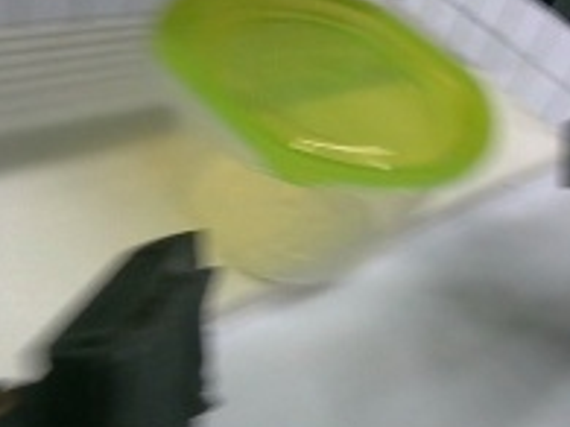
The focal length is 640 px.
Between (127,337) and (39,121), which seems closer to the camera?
(127,337)

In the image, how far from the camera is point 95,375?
0.068 metres

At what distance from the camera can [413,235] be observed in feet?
0.881

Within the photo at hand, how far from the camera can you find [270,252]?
20.9 cm

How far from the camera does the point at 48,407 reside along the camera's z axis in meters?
0.070

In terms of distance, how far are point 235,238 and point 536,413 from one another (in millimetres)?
124

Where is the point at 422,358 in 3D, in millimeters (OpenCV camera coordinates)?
(50, 52, 222)

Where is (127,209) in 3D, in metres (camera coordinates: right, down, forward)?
(-0.052, -0.001, 0.218)

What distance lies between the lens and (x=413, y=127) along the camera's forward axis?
0.194 metres

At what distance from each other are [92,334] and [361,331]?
161 millimetres

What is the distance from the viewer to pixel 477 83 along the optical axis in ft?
0.677

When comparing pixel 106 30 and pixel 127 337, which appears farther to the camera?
pixel 106 30

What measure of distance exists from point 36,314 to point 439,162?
4.69 inches

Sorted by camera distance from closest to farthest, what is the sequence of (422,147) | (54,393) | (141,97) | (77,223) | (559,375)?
(54,393), (422,147), (77,223), (559,375), (141,97)

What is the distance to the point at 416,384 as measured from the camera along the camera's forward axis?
0.698 feet

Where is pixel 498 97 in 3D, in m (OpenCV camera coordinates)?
(0.123, -0.066, 0.359)

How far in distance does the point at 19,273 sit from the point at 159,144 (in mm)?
76

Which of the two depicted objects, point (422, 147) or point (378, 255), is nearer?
point (422, 147)

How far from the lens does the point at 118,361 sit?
0.068 metres

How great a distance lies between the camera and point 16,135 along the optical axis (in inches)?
8.97

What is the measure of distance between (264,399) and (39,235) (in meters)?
0.084

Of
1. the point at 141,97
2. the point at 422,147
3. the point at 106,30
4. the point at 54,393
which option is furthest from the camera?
the point at 106,30

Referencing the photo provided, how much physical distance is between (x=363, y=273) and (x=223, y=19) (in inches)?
4.16
